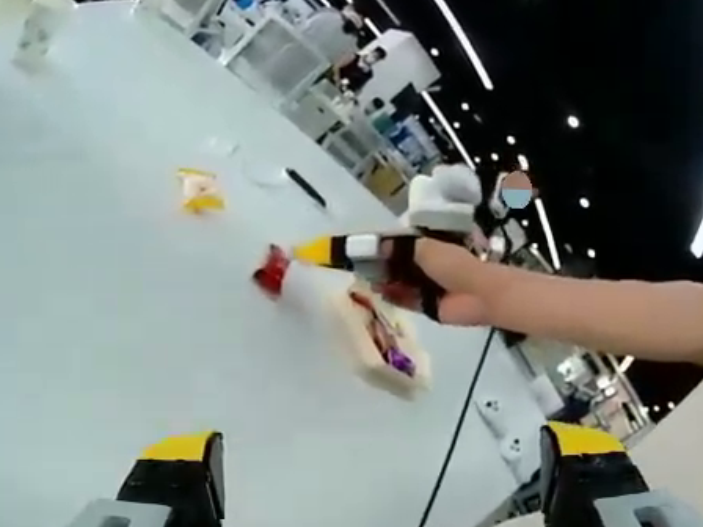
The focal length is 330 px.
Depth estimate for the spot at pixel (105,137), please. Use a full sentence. The camera is separated from the spot at pixel (105,137) by 28.4 cm.
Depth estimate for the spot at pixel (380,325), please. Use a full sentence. The camera is separated from the spot at pixel (380,325) by 51.5 cm.
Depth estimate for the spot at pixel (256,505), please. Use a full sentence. The camera is separated from the spot at pixel (256,505) by 18.5 cm.
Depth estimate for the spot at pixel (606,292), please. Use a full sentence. The camera is separated from the spot at pixel (606,292) by 24.0 cm.
